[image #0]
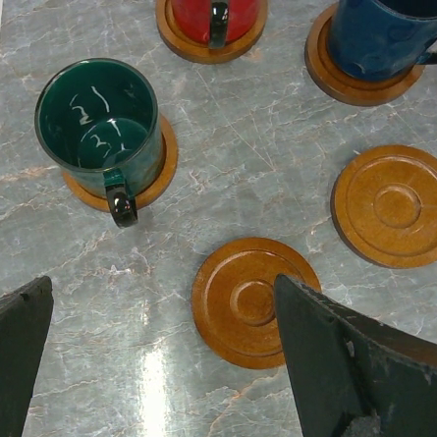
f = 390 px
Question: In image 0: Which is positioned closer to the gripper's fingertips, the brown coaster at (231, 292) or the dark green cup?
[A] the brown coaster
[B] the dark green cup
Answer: A

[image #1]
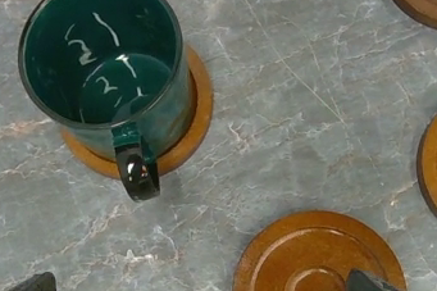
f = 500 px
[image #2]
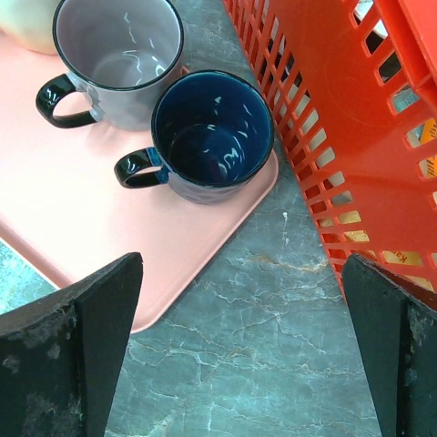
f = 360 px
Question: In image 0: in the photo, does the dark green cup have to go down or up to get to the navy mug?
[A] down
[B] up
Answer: B

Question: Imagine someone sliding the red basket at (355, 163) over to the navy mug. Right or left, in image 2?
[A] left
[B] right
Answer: A

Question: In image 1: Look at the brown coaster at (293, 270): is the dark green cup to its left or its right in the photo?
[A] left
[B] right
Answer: A

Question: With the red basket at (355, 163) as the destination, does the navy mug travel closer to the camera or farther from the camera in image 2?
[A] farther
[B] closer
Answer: B

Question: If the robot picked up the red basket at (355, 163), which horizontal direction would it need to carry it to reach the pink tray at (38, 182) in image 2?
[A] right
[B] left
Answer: B

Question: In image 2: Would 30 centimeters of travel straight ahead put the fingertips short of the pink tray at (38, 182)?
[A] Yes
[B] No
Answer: B

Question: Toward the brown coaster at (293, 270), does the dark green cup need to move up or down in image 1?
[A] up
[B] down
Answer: B

